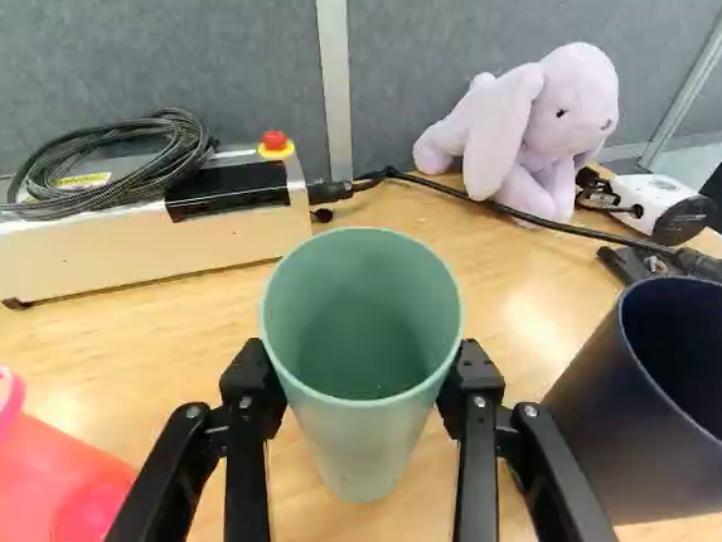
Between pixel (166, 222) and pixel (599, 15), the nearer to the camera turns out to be pixel (166, 222).
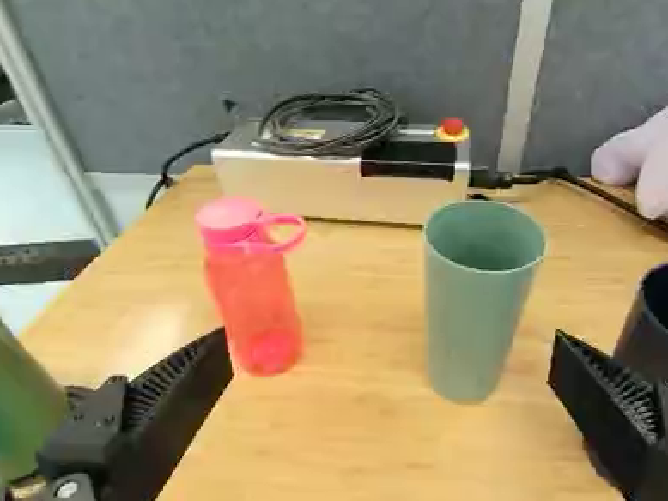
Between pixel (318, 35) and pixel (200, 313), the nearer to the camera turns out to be pixel (200, 313).
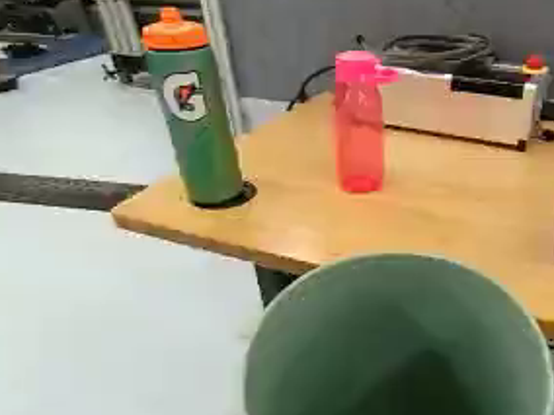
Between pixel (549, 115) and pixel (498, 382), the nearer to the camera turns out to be pixel (498, 382).
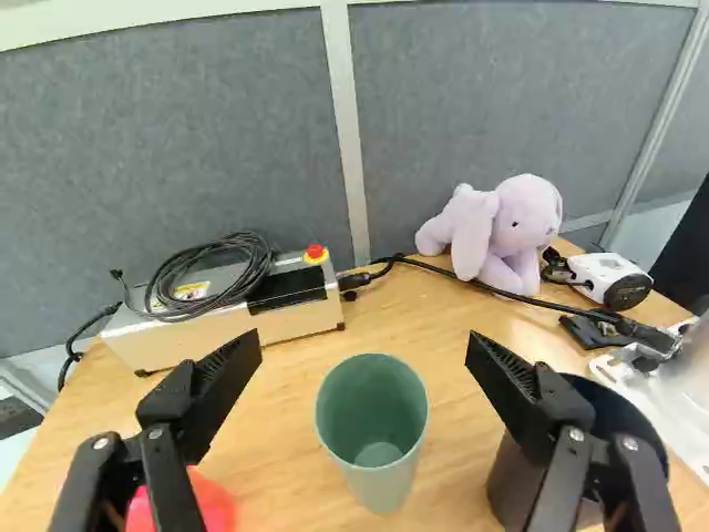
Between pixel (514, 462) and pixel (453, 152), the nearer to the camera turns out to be pixel (514, 462).
